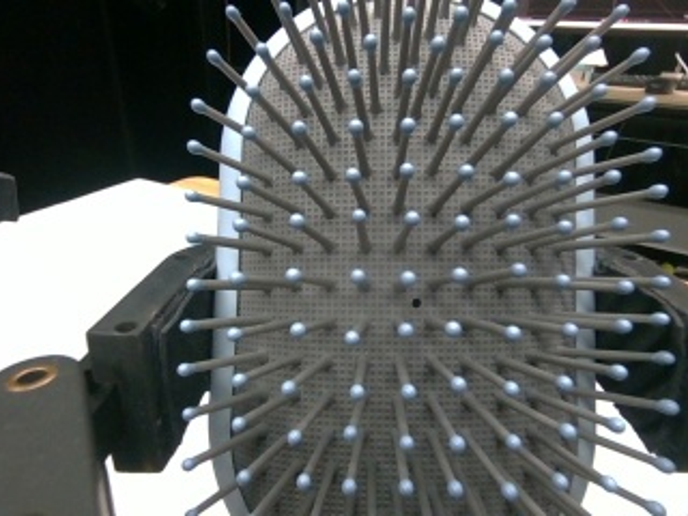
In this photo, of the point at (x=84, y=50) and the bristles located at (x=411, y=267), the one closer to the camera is the bristles located at (x=411, y=267).
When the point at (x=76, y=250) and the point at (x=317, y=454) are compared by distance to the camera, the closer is the point at (x=317, y=454).
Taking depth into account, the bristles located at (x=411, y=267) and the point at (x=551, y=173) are 3 centimeters apart.
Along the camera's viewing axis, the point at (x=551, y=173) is 8 centimeters out.
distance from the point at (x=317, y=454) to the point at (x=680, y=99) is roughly 124 centimeters
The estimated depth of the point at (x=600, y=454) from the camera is 24 centimeters.
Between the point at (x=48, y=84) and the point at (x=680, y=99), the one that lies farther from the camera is the point at (x=48, y=84).
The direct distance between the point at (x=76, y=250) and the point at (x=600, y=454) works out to 46 centimeters.
